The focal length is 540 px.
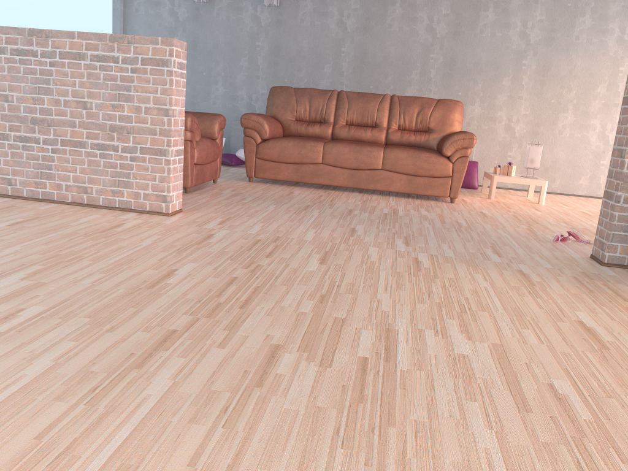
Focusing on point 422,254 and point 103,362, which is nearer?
point 103,362

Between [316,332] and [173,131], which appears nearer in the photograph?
[316,332]

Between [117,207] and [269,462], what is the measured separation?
2667 millimetres

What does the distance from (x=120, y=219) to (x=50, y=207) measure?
0.53 meters

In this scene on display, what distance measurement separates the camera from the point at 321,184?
5519 mm

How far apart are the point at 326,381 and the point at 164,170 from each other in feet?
7.36

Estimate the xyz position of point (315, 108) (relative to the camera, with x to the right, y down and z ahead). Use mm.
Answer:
(16, -1327, 5699)

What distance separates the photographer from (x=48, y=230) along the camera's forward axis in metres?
2.79

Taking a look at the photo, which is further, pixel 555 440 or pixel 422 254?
pixel 422 254

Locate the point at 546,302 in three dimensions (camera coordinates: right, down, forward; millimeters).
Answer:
(988, 283, 2315)

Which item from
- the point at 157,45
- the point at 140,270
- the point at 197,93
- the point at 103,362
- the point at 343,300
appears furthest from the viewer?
the point at 197,93

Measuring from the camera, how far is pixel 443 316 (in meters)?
2.03

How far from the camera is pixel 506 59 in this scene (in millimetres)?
6276

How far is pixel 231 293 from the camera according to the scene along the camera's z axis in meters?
2.09

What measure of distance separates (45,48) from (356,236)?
2.19 metres

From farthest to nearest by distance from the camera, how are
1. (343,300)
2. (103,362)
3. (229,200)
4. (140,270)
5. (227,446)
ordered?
(229,200)
(140,270)
(343,300)
(103,362)
(227,446)

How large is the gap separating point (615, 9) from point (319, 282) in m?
5.64

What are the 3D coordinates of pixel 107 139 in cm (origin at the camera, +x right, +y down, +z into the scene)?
(-127, -59, 335)

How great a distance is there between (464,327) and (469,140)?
3242 millimetres

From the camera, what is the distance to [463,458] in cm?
118

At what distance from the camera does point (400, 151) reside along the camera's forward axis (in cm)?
498

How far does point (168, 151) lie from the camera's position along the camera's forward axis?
3.30 m

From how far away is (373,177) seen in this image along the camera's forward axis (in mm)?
5051
